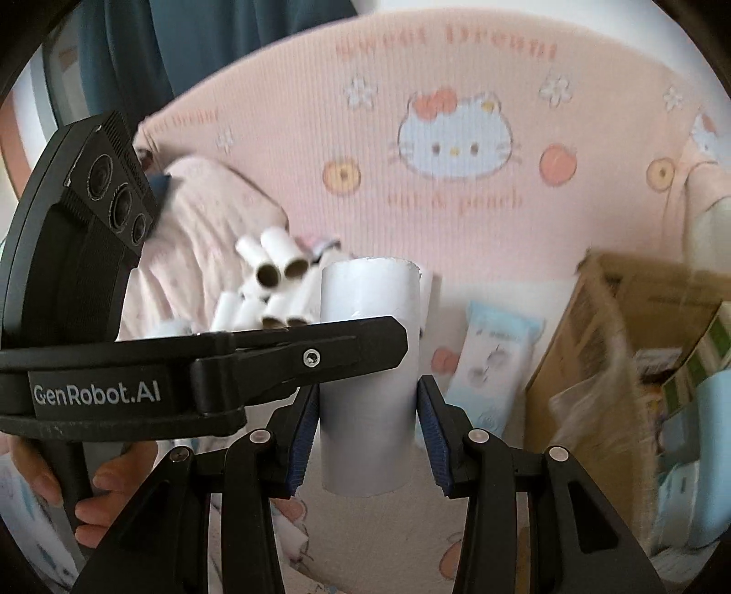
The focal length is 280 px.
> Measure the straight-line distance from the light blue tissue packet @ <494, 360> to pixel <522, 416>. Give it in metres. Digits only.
0.078
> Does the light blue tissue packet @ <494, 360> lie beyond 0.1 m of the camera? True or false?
true
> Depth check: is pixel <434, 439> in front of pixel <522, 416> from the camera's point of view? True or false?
true
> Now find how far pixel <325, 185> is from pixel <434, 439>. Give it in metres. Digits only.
0.416
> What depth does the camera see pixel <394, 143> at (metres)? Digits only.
0.361
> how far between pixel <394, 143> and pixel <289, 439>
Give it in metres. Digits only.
0.403
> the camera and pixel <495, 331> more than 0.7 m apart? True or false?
false
